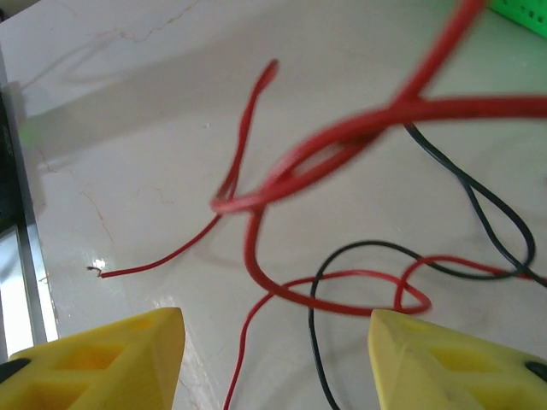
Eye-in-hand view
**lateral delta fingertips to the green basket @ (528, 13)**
Looks like 7.0 inches to the right.

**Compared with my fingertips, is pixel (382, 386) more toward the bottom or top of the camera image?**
Pixel (382, 386) is closer to the bottom edge than the fingertips.

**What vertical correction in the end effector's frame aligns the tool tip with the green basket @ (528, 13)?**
You'd move 3.4 inches up.

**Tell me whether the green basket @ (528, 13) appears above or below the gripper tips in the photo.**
In the photo, the green basket @ (528, 13) is above the gripper tips.

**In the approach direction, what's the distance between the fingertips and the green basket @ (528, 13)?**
8.0 inches from the fingertips.

